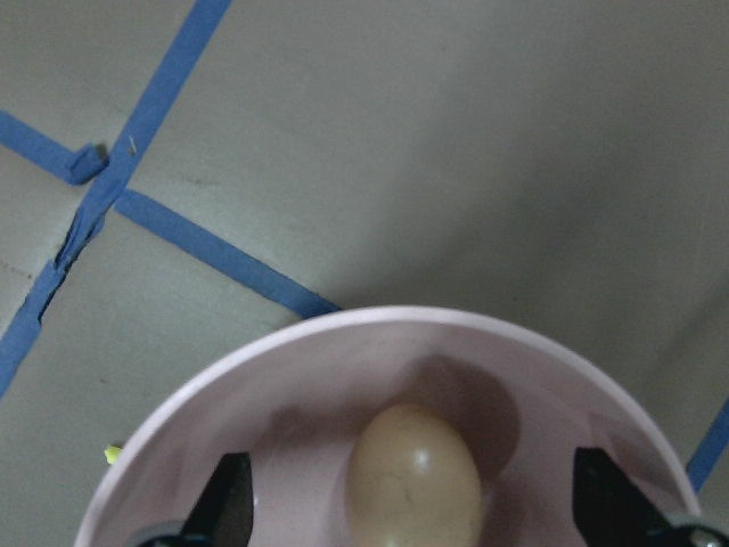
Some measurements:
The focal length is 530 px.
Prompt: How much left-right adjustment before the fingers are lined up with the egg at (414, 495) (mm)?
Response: Right by 1 millimeter

